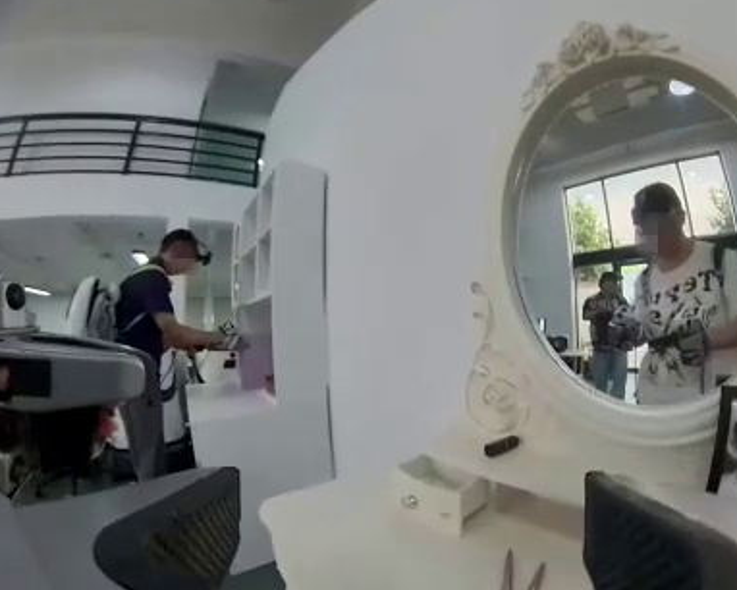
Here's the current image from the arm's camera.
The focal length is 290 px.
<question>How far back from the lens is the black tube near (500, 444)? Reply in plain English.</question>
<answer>The black tube near (500, 444) sits about 18 inches away.</answer>
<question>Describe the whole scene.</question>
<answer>A white dressing table with an ornate mirror stands against a white wall, with a small dark cylindrical object and a little drawer on it. On the left, a person in a cap and dark top is working at a white shelving unit, beneath a black railing. Two more people and large windows show in the mirror's reflection.</answer>
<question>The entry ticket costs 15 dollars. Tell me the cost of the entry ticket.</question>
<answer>The entry ticket costs 15 dollars.</answer>
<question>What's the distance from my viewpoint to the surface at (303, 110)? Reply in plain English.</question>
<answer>Close to 82 inches.</answer>
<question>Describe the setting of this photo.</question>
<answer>It is a bright indoor room with white walls, white furniture and a railed upper level.</answer>
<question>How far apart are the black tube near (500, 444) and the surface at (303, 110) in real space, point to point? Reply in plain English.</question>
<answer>Roughly 97 inches.</answer>
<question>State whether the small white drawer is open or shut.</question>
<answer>Open</answer>
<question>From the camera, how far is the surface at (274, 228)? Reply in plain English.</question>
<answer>Around 54 inches.</answer>
